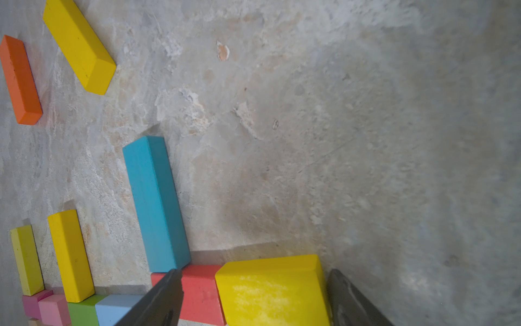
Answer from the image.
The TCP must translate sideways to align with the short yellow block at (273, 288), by 10 mm to the right.
